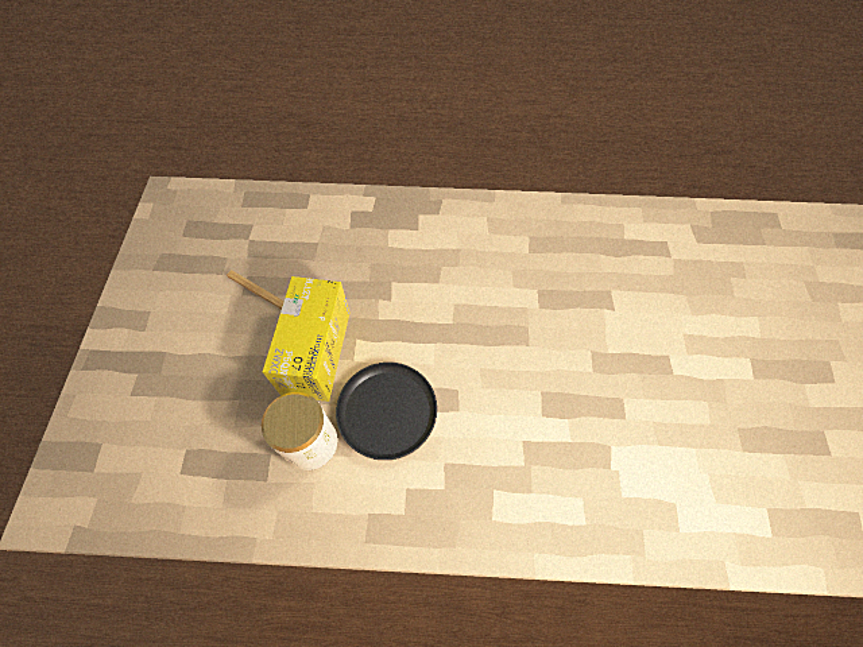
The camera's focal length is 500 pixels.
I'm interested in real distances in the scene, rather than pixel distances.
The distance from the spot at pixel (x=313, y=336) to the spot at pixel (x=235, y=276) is 0.231 m.
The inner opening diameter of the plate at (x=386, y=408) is 0.136 m.
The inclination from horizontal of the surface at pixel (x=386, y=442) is 0 degrees.
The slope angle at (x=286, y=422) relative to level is 0 degrees.
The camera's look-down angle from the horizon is 63 degrees.
